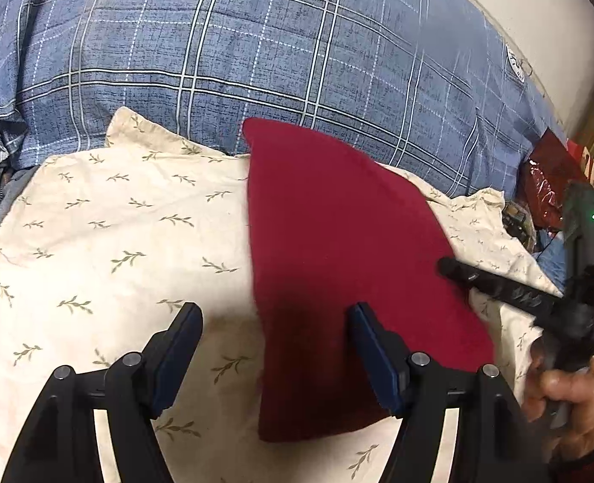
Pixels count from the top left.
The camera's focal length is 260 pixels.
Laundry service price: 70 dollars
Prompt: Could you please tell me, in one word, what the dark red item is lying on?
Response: Cloth

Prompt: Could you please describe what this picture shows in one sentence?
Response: A plain dark red piece of fabric lies on a cream cloth with a leaf print, in front of blue plaid fabric, with black gripper jaws in the foreground and part of a hand holding a black device at the right.

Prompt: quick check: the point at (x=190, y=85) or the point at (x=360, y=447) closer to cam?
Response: the point at (x=360, y=447)

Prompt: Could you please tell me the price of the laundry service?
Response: 70 dollars

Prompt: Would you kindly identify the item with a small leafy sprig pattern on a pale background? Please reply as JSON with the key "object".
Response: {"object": "cloth"}

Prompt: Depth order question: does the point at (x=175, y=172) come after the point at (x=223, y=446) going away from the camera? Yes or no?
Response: yes

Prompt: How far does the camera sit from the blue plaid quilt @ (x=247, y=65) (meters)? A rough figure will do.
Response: 0.25 m

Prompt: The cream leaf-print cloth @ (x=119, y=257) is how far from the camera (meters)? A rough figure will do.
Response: 0.15 m

